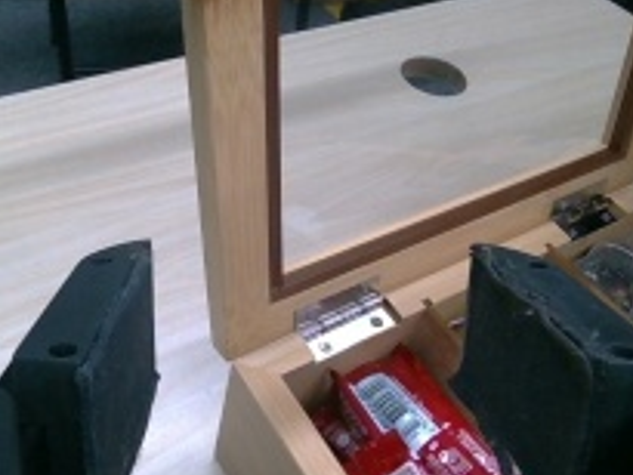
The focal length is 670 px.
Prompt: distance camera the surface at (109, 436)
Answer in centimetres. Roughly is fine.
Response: 8 centimetres

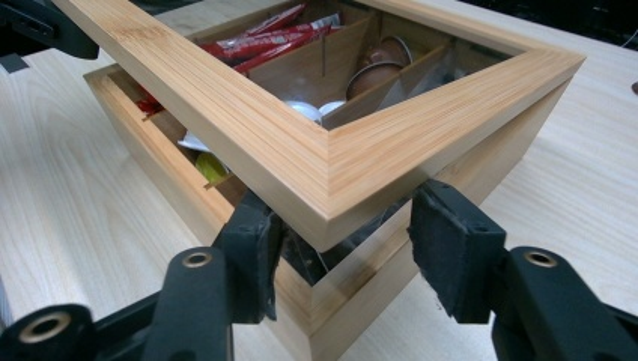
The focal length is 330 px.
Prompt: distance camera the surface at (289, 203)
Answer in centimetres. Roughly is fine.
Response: 8 centimetres

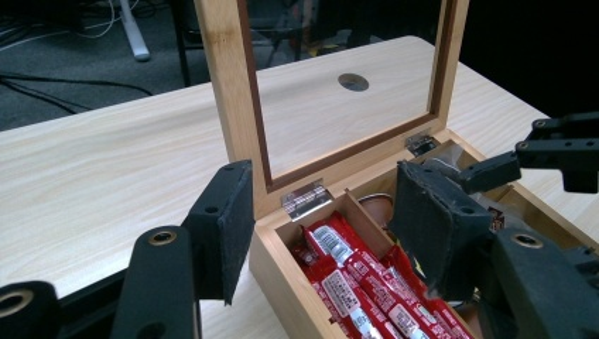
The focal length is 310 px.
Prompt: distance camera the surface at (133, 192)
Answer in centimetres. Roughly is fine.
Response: 30 centimetres

